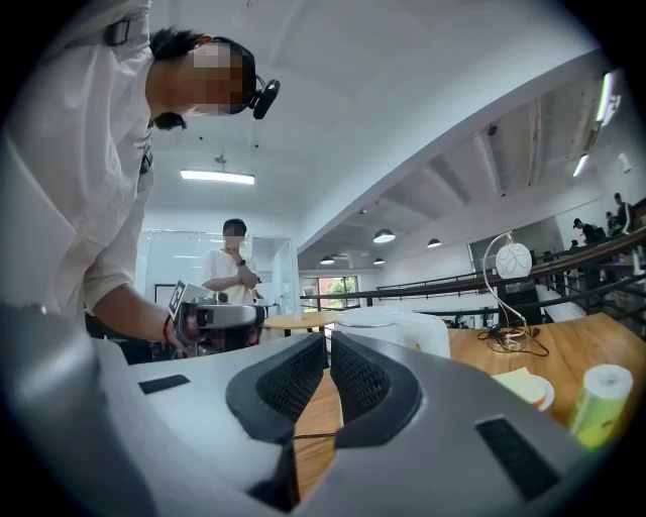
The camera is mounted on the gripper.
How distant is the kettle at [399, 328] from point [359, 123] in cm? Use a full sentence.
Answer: The real-world distance between point [359, 123] and the kettle at [399, 328] is approximately 265 centimeters.
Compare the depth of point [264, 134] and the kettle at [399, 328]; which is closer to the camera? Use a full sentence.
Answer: When point [264, 134] and the kettle at [399, 328] are compared by distance to the camera, the closer is the kettle at [399, 328].
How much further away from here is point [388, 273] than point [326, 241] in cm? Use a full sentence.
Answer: From the camera, point [388, 273] is more distant than point [326, 241] by 115 centimeters.
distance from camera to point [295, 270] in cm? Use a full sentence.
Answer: Point [295, 270] appears at a camera distance of 367 centimeters.
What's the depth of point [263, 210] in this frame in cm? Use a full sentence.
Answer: In this image, the depth of point [263, 210] is roughly 352 centimeters.
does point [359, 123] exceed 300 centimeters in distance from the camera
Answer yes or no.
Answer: No
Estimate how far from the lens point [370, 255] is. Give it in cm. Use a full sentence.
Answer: The estimated depth of point [370, 255] from the camera is 716 centimeters.
